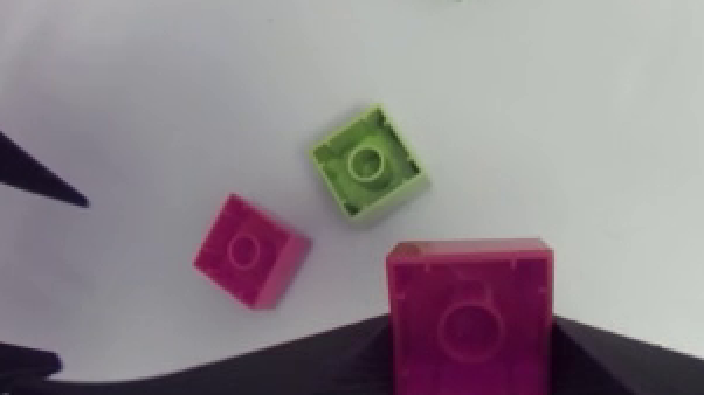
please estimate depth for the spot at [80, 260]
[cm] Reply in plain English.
From the lens, the spot at [80, 260] is about 24.3 centimetres away.

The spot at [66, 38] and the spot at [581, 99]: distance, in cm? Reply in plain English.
The 3D distance between the spot at [66, 38] and the spot at [581, 99] comes to 28.5 centimetres.

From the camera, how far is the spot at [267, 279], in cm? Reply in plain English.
The depth at the spot at [267, 279] is 19.0 centimetres.

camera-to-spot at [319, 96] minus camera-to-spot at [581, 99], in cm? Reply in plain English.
The spot at [319, 96] is more remote from the camera than the spot at [581, 99] by 3.0 centimetres.

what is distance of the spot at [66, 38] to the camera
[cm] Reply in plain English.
The distance between the lens and the spot at [66, 38] is 28.0 centimetres.

